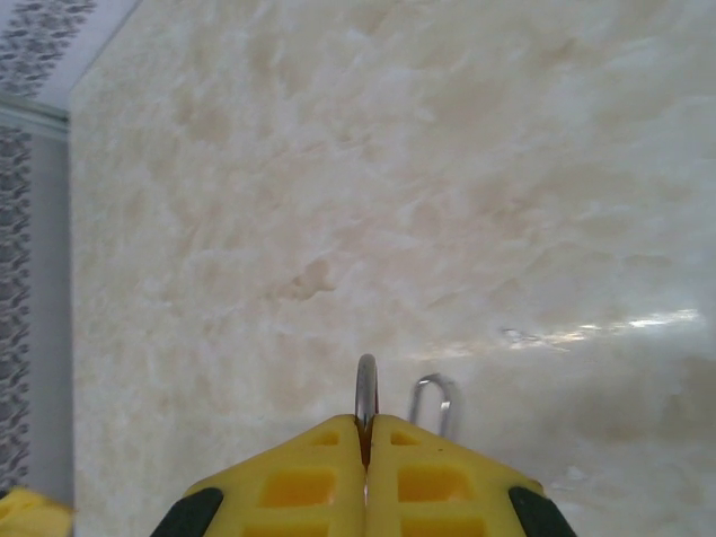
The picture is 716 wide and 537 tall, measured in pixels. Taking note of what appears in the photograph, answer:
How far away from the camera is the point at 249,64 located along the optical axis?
41.2cm

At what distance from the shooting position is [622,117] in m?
0.213

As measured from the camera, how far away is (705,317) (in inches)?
7.39

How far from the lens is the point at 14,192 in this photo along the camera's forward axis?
71.9 cm

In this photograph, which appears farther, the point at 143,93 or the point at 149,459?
the point at 143,93

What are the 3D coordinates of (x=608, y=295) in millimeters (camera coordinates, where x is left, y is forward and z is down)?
(-121, 212, 13)

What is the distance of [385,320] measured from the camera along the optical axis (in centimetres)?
29.5

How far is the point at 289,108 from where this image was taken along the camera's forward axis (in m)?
0.372

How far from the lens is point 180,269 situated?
18.39 inches

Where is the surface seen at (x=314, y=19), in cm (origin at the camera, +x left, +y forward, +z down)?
(3.6, 35.9, -20.2)

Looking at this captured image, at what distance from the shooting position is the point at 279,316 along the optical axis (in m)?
0.364

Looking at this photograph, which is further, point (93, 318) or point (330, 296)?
point (93, 318)

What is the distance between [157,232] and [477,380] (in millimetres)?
406

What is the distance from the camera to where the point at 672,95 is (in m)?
0.201

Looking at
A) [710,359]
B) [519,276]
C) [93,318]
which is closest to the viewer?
[710,359]

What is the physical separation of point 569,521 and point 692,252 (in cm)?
14.1

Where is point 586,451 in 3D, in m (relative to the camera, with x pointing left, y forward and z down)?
(-0.112, 0.213, 0.089)

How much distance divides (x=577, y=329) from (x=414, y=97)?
17.6 cm

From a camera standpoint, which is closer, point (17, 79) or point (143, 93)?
point (143, 93)

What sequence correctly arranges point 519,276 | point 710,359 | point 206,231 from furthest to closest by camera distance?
point 206,231, point 519,276, point 710,359

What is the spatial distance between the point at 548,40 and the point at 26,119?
84.3 cm

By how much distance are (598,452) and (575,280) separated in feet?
0.275

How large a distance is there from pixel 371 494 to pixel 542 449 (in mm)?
198
